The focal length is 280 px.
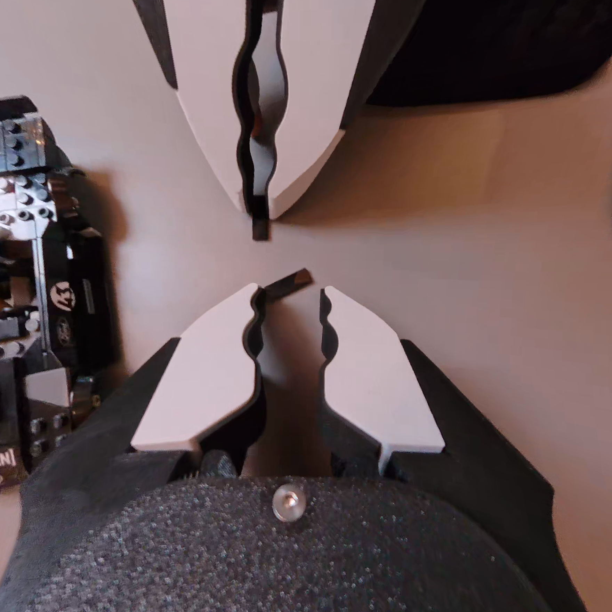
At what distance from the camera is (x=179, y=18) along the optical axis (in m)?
0.088

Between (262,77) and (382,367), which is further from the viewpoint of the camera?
(262,77)

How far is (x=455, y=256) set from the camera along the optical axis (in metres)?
0.158

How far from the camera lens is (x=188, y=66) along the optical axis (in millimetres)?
97

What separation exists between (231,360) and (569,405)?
0.177 metres

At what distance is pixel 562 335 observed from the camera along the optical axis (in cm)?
15.6

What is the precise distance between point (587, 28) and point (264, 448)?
0.919 ft

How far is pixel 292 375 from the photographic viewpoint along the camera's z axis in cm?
14.2

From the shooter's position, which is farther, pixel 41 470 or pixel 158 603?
pixel 41 470

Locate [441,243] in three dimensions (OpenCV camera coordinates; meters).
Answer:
(0.074, -0.034, 0.158)

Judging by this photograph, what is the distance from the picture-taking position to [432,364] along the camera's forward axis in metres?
0.085

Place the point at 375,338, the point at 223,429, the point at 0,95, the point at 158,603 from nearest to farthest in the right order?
the point at 158,603
the point at 223,429
the point at 375,338
the point at 0,95

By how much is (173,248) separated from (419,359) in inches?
5.06

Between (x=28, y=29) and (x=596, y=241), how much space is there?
0.344 meters

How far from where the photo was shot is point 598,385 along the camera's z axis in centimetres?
15.4

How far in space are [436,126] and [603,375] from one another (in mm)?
163

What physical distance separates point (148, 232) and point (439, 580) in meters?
0.166

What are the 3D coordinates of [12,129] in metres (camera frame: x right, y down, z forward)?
(-0.129, -0.077, 0.118)

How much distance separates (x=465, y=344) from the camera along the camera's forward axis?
15.1cm

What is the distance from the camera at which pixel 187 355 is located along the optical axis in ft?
0.275

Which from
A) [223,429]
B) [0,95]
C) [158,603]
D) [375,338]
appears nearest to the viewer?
[158,603]

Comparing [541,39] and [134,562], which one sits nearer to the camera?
[134,562]

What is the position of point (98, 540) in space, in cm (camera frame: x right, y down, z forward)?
(-3.3, 3.7, 4.2)
